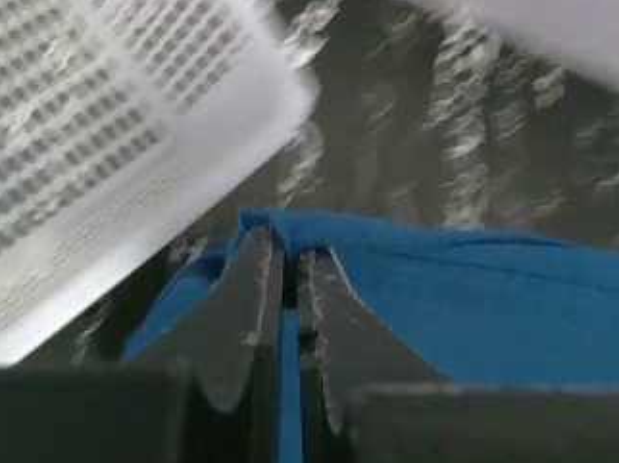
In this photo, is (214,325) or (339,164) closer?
(214,325)

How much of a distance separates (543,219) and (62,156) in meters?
0.357

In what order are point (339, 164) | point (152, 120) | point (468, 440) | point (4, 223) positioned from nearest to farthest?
point (468, 440) → point (4, 223) → point (152, 120) → point (339, 164)

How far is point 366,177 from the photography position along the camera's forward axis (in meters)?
0.523

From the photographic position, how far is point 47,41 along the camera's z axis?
1.446 feet

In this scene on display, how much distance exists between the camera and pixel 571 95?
62.0 cm

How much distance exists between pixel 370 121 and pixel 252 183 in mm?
103

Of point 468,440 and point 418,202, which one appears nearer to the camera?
point 468,440

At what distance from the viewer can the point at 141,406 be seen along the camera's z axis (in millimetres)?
35

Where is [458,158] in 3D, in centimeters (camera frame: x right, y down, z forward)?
(11.1, -5.5, 55.9)

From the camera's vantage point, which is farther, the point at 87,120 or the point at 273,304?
the point at 87,120

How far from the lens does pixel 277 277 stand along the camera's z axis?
0.119m

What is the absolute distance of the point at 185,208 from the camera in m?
0.348

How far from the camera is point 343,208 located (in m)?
0.511

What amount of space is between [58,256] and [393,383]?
37.7 centimetres

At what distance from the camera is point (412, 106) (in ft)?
1.807

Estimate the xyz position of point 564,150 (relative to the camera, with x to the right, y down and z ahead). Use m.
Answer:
(0.206, -0.066, 0.604)

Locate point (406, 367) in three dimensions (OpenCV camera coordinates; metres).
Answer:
(0.011, 0.015, 0.085)

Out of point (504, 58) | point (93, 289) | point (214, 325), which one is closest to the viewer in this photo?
point (214, 325)

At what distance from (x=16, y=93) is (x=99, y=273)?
0.166 m

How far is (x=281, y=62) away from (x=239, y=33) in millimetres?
29

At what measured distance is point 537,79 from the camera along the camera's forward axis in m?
0.607

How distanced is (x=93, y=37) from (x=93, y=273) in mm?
193
